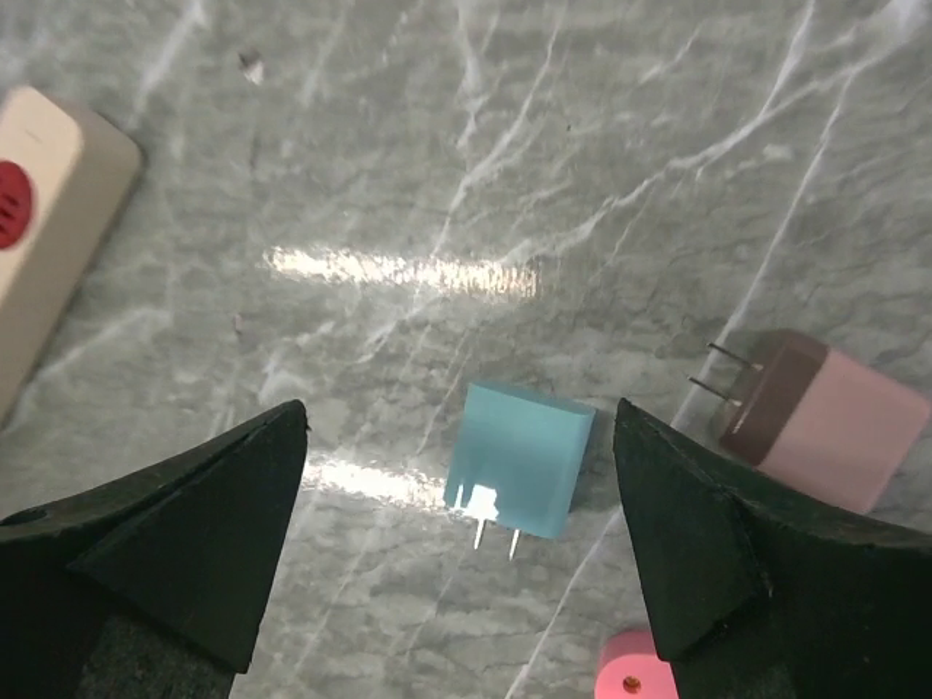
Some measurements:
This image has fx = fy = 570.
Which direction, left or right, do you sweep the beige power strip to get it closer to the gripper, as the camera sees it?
Right.
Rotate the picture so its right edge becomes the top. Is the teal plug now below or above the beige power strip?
Above.
